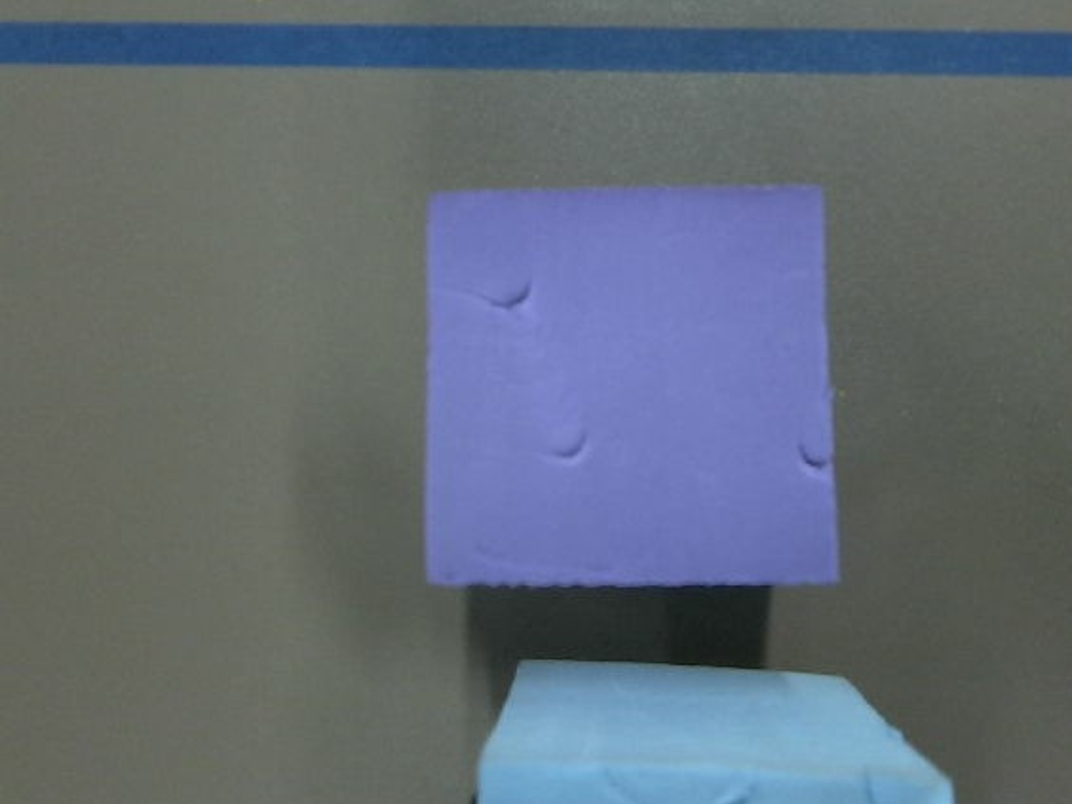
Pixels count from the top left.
Q1. Grasp planning: width of the purple block at (631, 388)?
A: 2.4 in B: 4.7 in
A1. A

Q2. How far from the blue block at (715, 746) is the purple block at (631, 388)?
A: 2.1 in B: 1.0 in
A2. A

